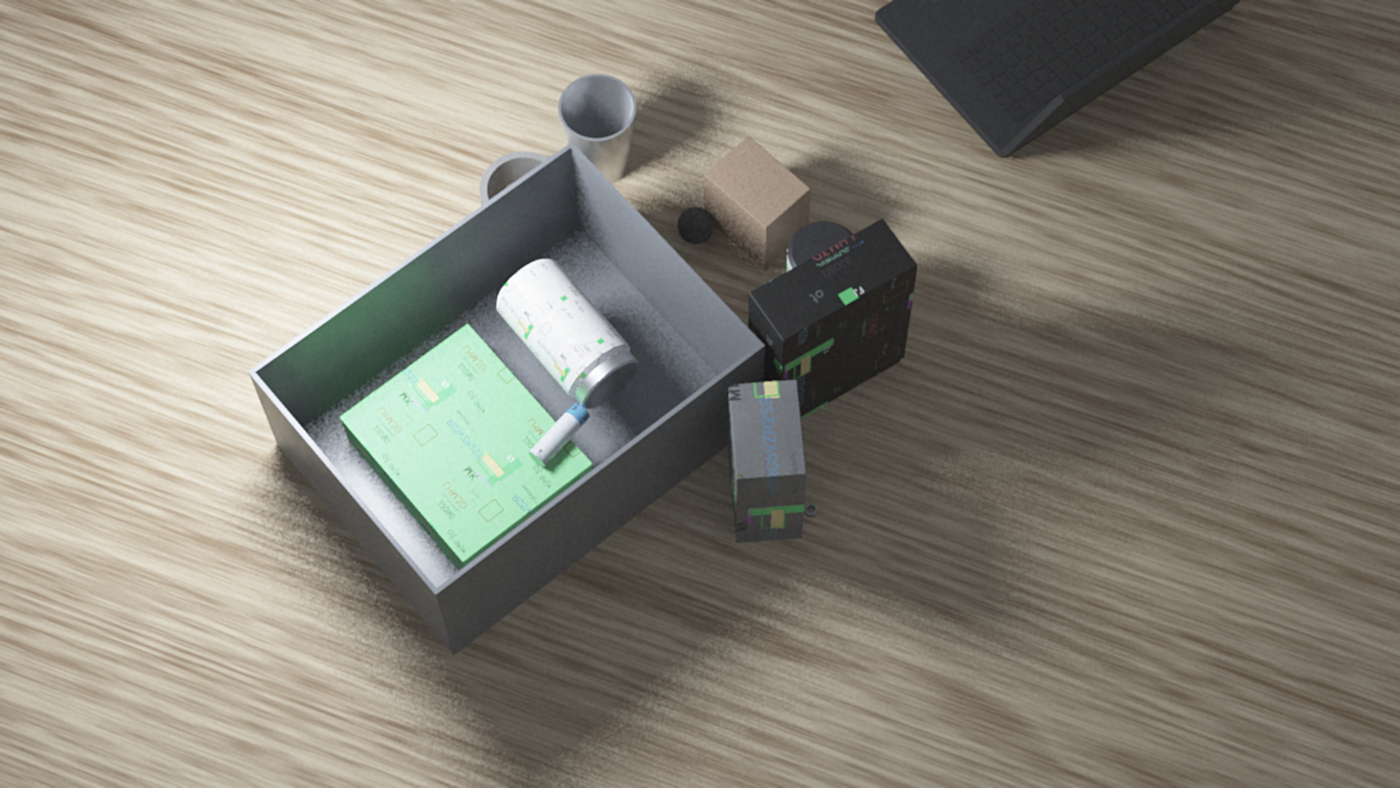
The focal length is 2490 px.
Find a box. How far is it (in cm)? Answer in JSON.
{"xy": [461, 446], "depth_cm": 249.0}
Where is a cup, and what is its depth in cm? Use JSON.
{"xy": [600, 121], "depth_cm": 268.0}
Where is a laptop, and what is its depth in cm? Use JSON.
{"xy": [1035, 54], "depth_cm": 273.9}
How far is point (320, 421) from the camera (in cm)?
256.8
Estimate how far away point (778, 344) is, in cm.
239.3
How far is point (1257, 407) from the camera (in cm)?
256.7
